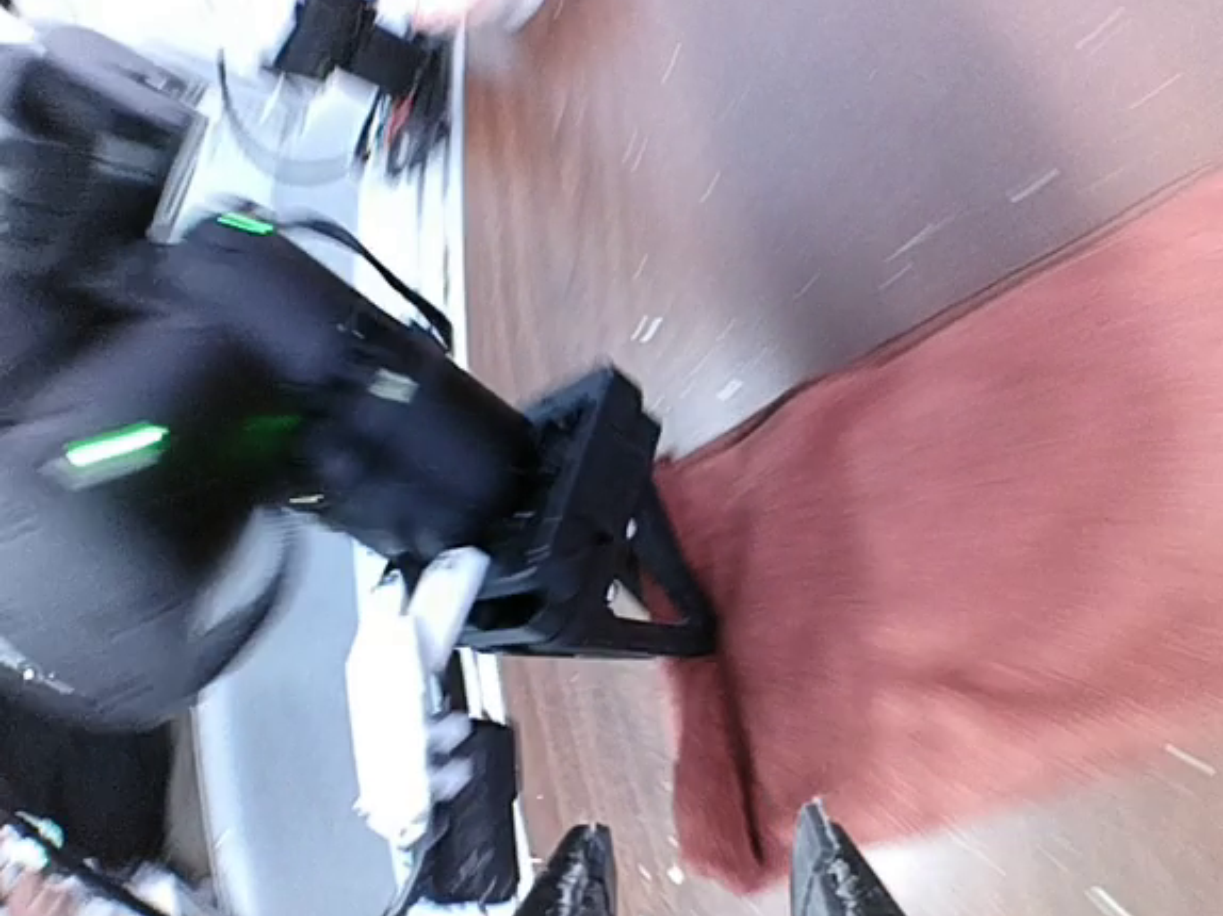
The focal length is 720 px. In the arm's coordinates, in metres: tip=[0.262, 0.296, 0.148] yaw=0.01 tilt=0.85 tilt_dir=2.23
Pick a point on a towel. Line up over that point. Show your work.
Towel: at (1066, 516)
Where the gripper would land: (964, 726)
Error right in the picture ≈ 0.036 m
Error up in the picture ≈ 0.062 m
Picture right, in the arm's axes = (cos(yaw), sin(yaw)) = (cos(0.01), sin(0.01)) = (1.000, 0.010)
Picture up, in the arm's axes = (-sin(yaw), cos(yaw)) = (-0.010, 1.000)
Move = error right × picture right + error up × picture up = 0.036 × (1.000, 0.010) + 0.062 × (-0.010, 1.000) = (0.035, 0.062) m
Goal = tip + move = (0.262, 0.296) + (0.035, 0.062) = (0.297, 0.358) m
Length of the move = √(0.035² + 0.062²) = 0.071 m
Lined up already (within 0.02 m)? 0.071 ≥ 0.02, so no
